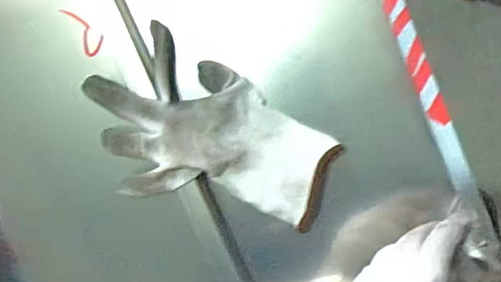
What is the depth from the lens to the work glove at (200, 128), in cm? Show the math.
Edge pixels: (84, 78), (312, 225)
Physical size across the line of sight ≈ 21.2 cm
Size in the image = √((312 − 84)² + (225 − 78)²) = 271 px
Focal length ≈ 500 px
Distance = focal length × physical size / size in the image = 500 × 21.2 / 271 = 39.1 cm
